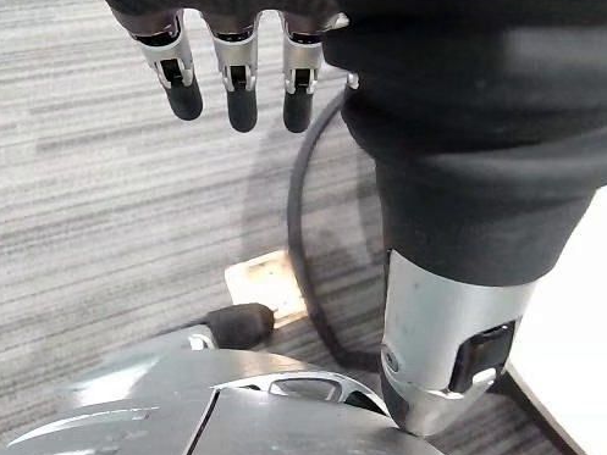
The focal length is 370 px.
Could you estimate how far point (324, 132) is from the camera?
26.42 inches

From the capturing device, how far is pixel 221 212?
1.932ft

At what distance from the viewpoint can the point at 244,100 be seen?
186 mm

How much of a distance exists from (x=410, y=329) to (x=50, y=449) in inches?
5.71

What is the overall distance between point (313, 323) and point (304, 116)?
0.44 meters

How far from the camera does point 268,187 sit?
0.62 m

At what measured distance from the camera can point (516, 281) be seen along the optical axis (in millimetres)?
75

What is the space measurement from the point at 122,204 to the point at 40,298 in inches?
6.72

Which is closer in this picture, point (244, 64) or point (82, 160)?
point (244, 64)

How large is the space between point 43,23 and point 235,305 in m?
0.59

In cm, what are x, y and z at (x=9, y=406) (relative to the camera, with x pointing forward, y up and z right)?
(45.7, -23.2, -38.0)

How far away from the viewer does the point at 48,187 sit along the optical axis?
535 mm

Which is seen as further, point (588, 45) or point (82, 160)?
point (82, 160)

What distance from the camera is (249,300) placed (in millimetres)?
564

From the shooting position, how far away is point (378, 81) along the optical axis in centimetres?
6.2

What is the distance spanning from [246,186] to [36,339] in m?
0.37

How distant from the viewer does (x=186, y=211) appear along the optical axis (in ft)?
1.89

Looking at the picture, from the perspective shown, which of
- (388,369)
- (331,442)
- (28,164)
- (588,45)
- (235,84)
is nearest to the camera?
(588,45)

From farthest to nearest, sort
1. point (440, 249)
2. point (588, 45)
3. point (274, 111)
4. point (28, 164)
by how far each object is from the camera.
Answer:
1. point (274, 111)
2. point (28, 164)
3. point (440, 249)
4. point (588, 45)

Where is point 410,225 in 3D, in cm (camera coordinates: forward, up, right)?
(7.5, 0.1, 2.1)

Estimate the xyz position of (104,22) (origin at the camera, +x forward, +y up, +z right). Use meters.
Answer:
(0.629, 0.367, -0.356)

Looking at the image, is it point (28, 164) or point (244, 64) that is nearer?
point (244, 64)

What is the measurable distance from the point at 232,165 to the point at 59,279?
0.31m
